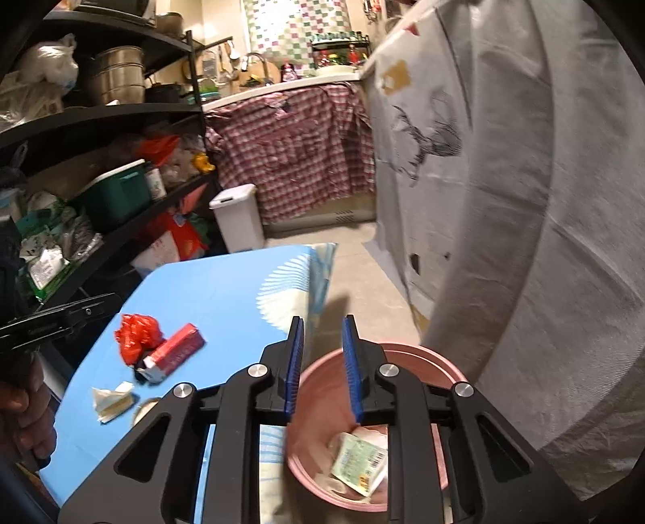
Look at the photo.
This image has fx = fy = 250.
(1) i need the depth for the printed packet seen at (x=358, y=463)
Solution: Roughly 325 mm.
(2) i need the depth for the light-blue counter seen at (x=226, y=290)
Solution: Roughly 479 mm.
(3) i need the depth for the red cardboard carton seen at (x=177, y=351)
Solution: Roughly 314 mm.
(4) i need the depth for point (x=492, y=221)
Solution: Roughly 248 mm.
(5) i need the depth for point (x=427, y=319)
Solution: Roughly 604 mm.
